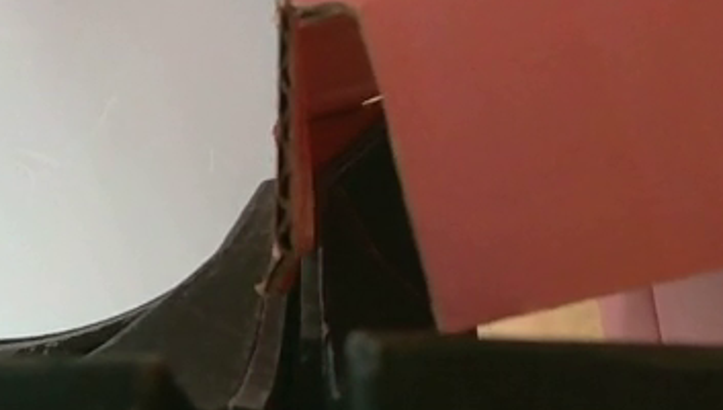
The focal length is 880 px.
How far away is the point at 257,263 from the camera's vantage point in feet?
0.347

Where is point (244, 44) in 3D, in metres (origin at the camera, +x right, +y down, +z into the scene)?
(-0.085, -0.117, 0.627)

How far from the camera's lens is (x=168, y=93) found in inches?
24.77

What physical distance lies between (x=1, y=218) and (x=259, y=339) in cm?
61.0

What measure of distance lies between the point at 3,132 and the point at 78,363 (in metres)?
0.633

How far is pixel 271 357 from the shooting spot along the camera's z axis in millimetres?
79

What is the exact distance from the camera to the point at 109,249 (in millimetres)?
664

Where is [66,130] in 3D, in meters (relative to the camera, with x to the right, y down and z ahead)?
(-0.215, -0.054, 0.624)

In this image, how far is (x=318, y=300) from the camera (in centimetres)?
9.5

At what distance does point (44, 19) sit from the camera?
591 mm

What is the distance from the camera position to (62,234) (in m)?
0.652

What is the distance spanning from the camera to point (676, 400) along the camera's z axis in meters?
0.035

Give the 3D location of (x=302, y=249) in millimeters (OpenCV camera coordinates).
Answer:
(-7, 5, 108)

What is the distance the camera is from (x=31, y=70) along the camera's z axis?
0.602m

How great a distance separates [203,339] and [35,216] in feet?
1.980
